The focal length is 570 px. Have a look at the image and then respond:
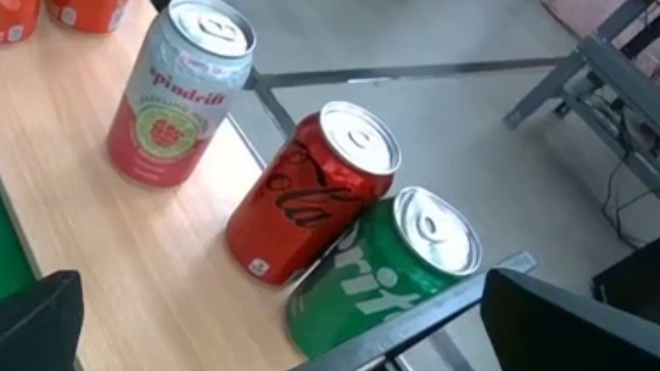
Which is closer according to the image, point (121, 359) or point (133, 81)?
point (121, 359)

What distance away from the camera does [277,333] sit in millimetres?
365

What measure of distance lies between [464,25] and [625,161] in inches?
45.16

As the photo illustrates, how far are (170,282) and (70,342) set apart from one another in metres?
0.259

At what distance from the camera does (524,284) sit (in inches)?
4.04

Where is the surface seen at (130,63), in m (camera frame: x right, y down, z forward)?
(-0.164, -0.100, 0.449)

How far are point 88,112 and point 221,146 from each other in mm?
106

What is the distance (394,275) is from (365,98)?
6.895ft

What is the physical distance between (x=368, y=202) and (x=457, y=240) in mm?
51

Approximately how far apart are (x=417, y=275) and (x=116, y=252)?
180 millimetres

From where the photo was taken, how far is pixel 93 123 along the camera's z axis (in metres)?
0.391

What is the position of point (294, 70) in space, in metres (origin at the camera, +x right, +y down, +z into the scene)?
(-0.144, -0.446, 2.234)

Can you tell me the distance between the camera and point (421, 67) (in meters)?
2.803

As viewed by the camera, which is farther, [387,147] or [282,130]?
[282,130]

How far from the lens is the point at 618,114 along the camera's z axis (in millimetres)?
3068

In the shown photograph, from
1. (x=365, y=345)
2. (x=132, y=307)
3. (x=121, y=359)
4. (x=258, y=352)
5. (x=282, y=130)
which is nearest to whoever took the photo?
(x=365, y=345)

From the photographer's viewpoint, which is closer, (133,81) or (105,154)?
(133,81)

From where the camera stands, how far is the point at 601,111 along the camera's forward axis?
306.5 centimetres

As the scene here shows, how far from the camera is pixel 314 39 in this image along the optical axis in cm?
246.3

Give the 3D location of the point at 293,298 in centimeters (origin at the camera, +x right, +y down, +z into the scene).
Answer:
(-2.5, 7.4, 36.9)

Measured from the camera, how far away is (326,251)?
0.359 metres

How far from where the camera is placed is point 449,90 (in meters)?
2.806

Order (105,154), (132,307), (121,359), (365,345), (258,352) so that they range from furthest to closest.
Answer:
1. (105,154)
2. (258,352)
3. (132,307)
4. (121,359)
5. (365,345)
